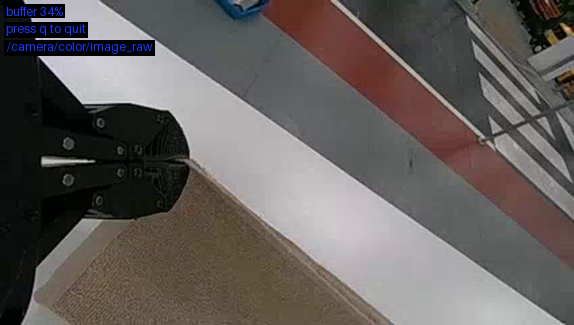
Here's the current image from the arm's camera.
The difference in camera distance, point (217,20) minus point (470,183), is -0.89 meters.
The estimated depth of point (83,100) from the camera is 0.29 meters.
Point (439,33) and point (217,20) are 3.51 meters apart.
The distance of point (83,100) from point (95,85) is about 0.02 meters.
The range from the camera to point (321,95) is 1.85 meters.
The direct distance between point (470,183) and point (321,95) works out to 1.63 meters.
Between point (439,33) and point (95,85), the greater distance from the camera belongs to point (439,33).
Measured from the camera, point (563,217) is 3.54 meters away.
